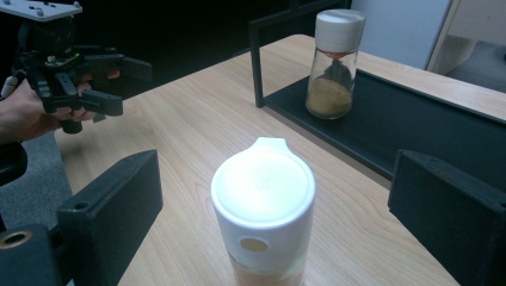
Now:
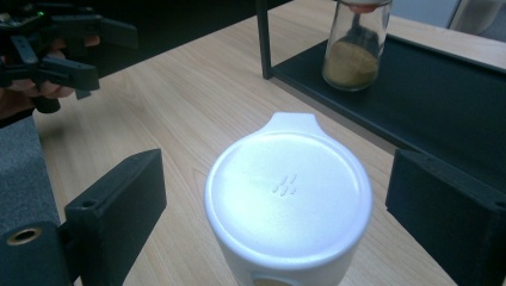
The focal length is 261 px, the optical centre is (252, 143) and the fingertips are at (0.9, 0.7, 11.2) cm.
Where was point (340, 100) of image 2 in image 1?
[320, 127]
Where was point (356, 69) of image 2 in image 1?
[332, 102]
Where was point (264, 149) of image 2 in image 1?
[250, 162]
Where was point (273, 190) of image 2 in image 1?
[255, 186]
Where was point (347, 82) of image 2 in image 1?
[326, 112]
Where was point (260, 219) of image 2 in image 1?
[246, 202]
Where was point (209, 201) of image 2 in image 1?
[213, 194]
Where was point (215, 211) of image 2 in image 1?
[218, 199]
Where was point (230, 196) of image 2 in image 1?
[227, 189]
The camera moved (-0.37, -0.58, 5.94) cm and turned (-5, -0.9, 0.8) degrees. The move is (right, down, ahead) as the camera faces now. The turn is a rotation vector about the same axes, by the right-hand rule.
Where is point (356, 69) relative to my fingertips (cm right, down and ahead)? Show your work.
Match in image 1: (332, 102)
Lens distortion: small
Without the rotation = (332, 102) rotated by (5, 0.9, -0.8) degrees = (337, 77)
Parallax in x = 337 - 356 = -19 px
Pixels from centre = 337 - 252 = 85 px
Depth = (focal length × move right - pixels from centre × move ahead) / parallax = (261 × (-0.37) - 85 × 5.94) / (-19) = (-96.57 - 504.9) / (-19) = -601.47 / (-19) = 31.7 cm
Right of the camera = (x - centre x) × depth / focal length = (356 - 252) × 31.7 / 261 = 12.6 cm
Down from the camera = (y - centre y) × depth / focal length = (69 - 143) × 31.7 / 261 = -9.0 cm
Offset = (right, down, depth) - fingertips = (12.6, -9.0, 31.7) - (0.9, 0.7, 11.2) = (11.7, -9.7, 20.5) cm
Is that point where the fingertips would close? no
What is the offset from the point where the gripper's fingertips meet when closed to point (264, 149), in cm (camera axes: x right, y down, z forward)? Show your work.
Match in image 1: (250, 162)
Lens distortion: small
Without the rotation = (250, 162) rotated by (5, 0.9, -0.8) degrees = (254, 139)
Parallax in x = 254 - 264 = -10 px
Pixels from centre = 254 - 252 = 2 px
Depth = (focal length × move right - pixels from centre × move ahead) / parallax = (261 × (-0.37) - 2 × 5.94) / (-10) = (-96.57 - 11.88) / (-10) = -108.45 / (-10) = 10.8 cm
Right of the camera = (x - centre x) × depth / focal length = (264 - 252) × 10.8 / 261 = 0.5 cm
Down from the camera = (y - centre y) × depth / focal length = (149 - 143) × 10.8 / 261 = 0.2 cm
Offset = (right, down, depth) - fingertips = (0.5, 0.2, 10.8) - (0.9, 0.7, 11.2) = (-0.4, -0.5, -0.4) cm
Is that point where the fingertips would close? yes
